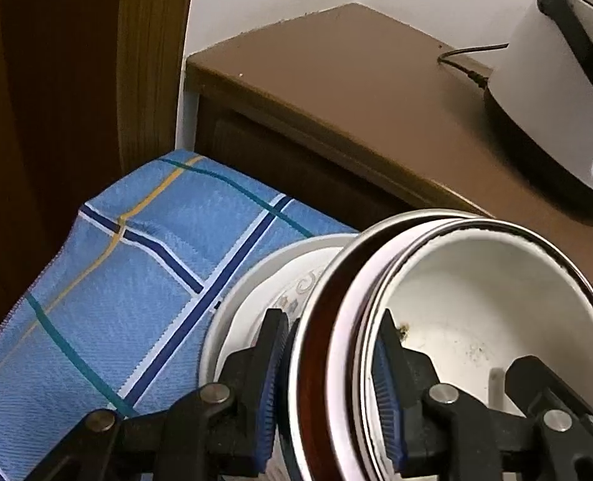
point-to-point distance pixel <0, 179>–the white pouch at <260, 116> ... Not in this picture
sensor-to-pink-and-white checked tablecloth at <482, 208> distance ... Not in frame
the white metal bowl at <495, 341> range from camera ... 5.5 inches
